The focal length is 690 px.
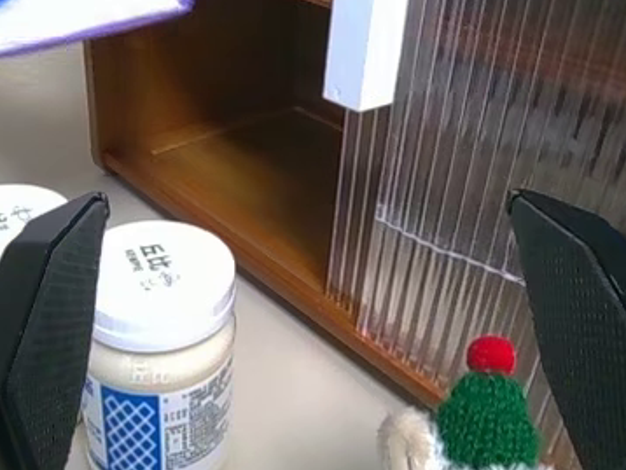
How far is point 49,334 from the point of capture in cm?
7.9

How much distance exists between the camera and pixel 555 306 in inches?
3.83

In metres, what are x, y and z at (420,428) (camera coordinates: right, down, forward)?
(0.028, 0.051, 0.190)

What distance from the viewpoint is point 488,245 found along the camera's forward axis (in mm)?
247

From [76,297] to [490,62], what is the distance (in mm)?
169

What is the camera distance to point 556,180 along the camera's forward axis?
0.220 m

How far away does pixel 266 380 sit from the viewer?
0.990 feet

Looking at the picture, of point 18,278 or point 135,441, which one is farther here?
point 135,441

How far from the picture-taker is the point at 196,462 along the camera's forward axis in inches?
9.55

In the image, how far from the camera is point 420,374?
0.948 feet

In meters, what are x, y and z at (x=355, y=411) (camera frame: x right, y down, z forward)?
(0.017, 0.072, 0.294)

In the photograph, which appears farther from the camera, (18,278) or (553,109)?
(553,109)

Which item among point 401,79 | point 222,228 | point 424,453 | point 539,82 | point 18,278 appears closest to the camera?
point 18,278

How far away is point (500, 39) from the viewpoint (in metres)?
0.215

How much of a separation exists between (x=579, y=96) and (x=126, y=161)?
27.1 cm

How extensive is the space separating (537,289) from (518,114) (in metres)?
0.130

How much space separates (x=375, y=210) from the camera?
0.913 ft

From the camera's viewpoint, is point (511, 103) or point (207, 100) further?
point (207, 100)

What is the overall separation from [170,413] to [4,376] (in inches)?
6.46

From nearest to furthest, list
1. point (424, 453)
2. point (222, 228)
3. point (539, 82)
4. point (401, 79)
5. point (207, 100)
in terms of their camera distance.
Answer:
point (424, 453)
point (539, 82)
point (401, 79)
point (222, 228)
point (207, 100)

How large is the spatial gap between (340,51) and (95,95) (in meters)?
0.204

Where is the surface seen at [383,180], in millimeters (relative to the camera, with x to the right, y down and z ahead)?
(27, -21, 267)

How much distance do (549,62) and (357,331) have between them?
5.66 inches
